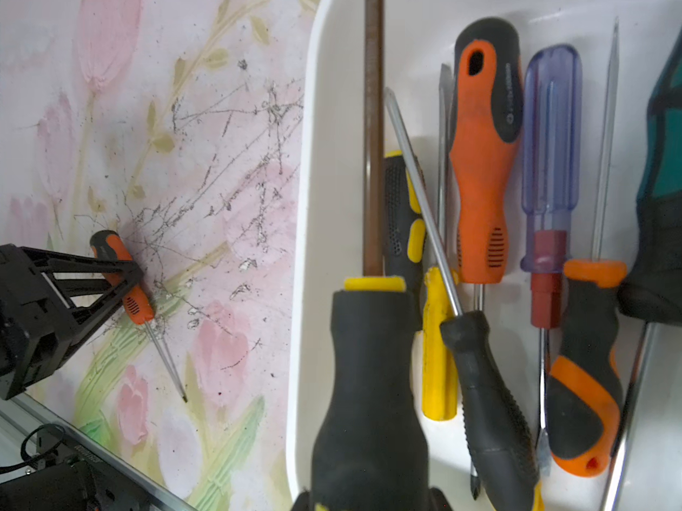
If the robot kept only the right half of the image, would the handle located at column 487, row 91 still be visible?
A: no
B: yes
B: yes
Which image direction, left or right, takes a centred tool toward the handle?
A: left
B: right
B: right
